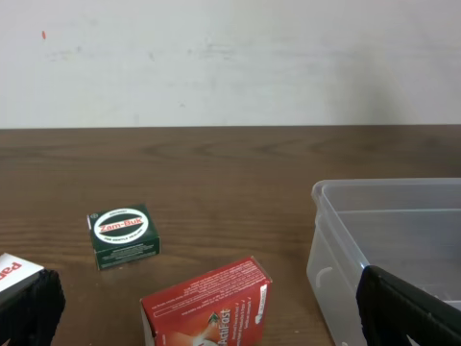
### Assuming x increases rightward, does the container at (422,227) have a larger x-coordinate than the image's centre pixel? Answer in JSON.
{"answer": "yes"}

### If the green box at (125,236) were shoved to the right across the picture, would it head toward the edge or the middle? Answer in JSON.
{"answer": "the middle"}

